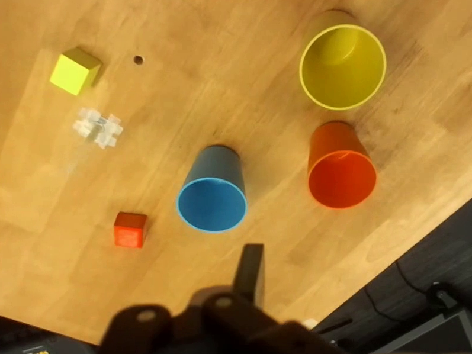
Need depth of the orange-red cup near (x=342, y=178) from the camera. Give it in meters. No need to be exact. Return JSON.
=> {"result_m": 0.51}
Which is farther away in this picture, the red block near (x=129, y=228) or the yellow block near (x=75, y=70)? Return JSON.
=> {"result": "red block"}
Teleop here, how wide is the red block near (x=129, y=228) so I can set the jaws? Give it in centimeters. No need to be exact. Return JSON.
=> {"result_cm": 4}
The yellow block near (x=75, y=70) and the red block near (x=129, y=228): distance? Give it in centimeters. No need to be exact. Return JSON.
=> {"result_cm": 21}
